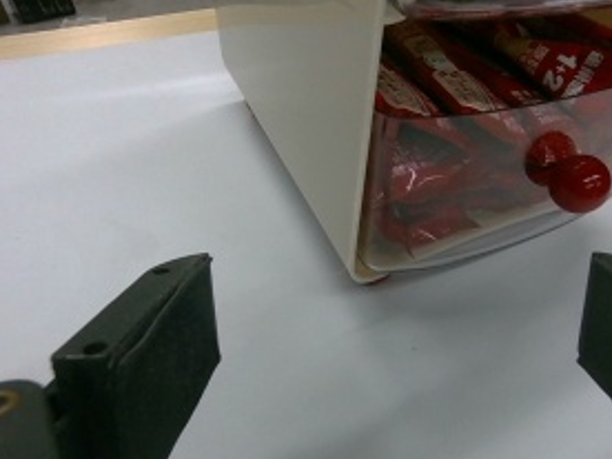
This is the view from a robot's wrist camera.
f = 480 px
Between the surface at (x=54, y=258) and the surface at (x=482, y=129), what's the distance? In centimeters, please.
16.2 centimeters
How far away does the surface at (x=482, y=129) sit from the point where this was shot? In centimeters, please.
13.2 centimeters
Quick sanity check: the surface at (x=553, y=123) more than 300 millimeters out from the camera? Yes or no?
No
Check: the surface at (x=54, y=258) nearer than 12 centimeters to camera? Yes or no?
No
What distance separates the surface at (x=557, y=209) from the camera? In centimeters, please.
17.3 centimeters
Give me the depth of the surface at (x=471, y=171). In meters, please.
0.142 meters
